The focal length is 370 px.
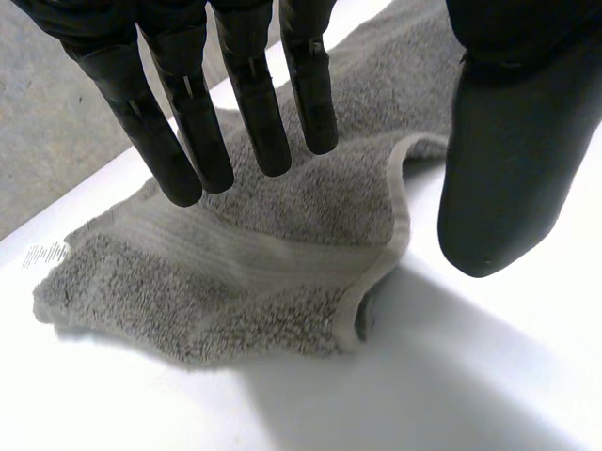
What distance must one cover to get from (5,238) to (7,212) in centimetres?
4.2

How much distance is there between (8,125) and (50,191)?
0.110 m

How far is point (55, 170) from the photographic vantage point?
1.945ft

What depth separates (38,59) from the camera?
538 mm

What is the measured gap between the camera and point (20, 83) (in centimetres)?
53.6

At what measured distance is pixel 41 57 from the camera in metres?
0.539

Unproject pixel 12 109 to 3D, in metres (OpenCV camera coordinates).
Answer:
(-0.428, -0.177, 0.542)

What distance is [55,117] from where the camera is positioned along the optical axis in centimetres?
57.0

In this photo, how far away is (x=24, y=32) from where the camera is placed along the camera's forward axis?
52.1 centimetres

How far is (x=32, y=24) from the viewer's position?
0.523 metres

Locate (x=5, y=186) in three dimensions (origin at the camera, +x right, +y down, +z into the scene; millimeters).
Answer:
(-460, -65, 567)

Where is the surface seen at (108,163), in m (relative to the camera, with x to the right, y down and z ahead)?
(-0.328, -0.110, 0.623)

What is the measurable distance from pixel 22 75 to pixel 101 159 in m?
0.153

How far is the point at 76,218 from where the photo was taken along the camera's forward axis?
1.687 ft

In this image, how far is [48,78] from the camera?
551 mm
